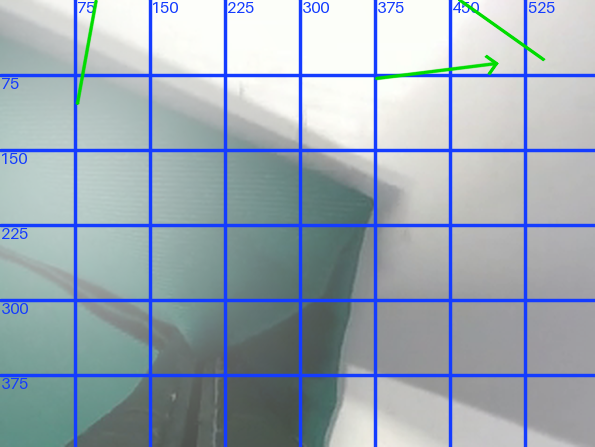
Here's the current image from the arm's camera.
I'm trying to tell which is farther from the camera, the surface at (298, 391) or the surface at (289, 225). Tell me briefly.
The surface at (298, 391) is the farther one.
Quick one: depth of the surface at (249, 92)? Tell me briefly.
I'd say 0.11 m.
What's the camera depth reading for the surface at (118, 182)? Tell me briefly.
0.13 m from the camera.
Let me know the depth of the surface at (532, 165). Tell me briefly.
0.10 m.
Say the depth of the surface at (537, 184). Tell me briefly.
Roughly 0.10 m.
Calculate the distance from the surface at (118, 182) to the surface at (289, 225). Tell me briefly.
Just about 0.03 m.
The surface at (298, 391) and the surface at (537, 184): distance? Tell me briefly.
0.07 m
